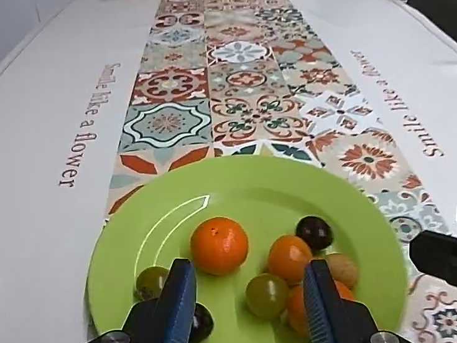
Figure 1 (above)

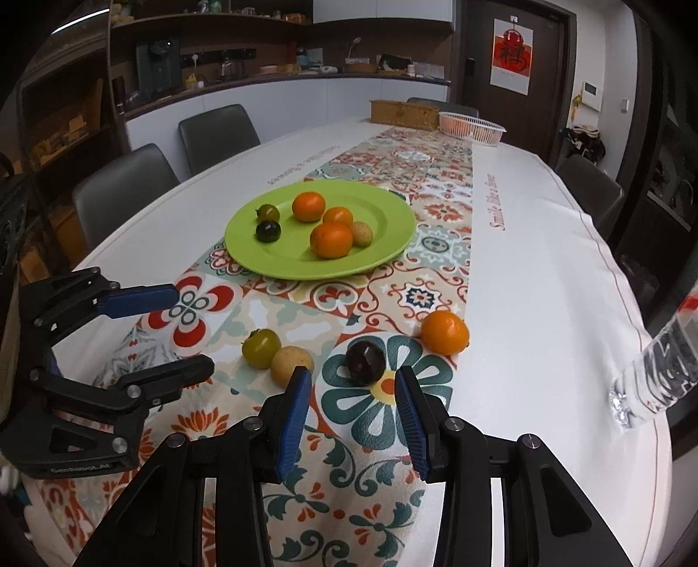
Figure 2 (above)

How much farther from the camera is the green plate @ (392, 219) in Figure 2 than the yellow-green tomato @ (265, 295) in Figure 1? 8 centimeters
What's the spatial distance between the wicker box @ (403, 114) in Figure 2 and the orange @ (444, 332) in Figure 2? about 96 centimeters
